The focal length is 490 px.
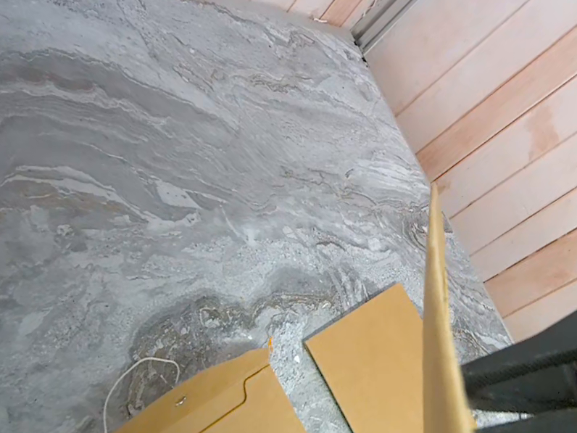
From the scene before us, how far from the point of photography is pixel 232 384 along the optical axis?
382 millimetres

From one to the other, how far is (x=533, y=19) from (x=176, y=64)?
49.8cm

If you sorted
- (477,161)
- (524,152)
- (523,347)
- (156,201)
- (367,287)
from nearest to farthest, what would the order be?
(523,347) < (156,201) < (367,287) < (524,152) < (477,161)

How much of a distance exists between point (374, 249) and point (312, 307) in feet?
0.424

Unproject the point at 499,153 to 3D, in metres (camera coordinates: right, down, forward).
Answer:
(0.336, -0.096, 0.728)

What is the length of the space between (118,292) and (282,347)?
12.9 cm

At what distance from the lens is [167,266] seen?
40.7 cm

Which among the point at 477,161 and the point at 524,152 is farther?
the point at 477,161

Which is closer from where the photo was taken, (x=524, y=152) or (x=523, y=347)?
(x=523, y=347)

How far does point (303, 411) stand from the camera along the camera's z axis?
0.407m

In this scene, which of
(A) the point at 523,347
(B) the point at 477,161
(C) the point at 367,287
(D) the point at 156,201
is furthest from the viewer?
(B) the point at 477,161

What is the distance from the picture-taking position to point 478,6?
2.341ft

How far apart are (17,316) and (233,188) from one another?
0.194m

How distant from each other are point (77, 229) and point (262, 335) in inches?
5.80

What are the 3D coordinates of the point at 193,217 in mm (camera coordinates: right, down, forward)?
(-71, 2, 442)

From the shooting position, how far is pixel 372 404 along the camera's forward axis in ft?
1.464

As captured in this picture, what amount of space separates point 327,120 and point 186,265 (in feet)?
0.952

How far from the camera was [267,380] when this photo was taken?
0.399 m

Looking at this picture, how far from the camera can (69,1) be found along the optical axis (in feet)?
1.579

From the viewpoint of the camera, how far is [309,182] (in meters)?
0.552

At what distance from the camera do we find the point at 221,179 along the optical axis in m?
0.480

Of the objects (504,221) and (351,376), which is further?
(504,221)

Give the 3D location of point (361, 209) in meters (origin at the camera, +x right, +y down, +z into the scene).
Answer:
(0.089, -0.007, 0.585)
